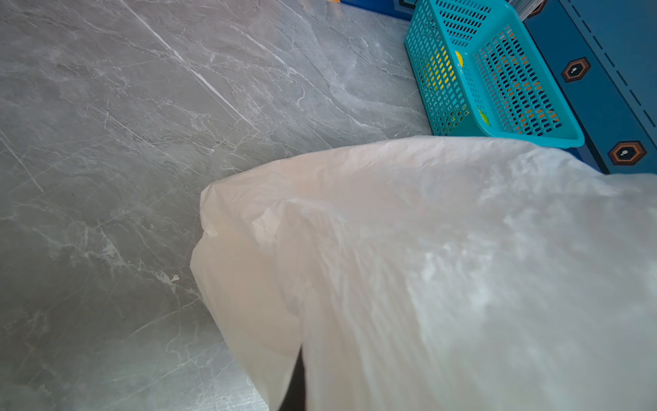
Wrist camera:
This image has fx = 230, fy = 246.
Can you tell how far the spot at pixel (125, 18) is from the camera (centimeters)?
Depth: 33.6 cm.
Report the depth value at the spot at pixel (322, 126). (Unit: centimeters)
About 37.9 cm.
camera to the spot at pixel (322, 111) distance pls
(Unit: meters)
0.390 m from the camera.
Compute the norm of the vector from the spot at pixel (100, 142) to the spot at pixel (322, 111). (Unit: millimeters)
Just about 299 mm.
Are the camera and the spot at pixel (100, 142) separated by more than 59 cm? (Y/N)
N
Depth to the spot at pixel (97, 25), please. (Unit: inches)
That's 12.6 in.
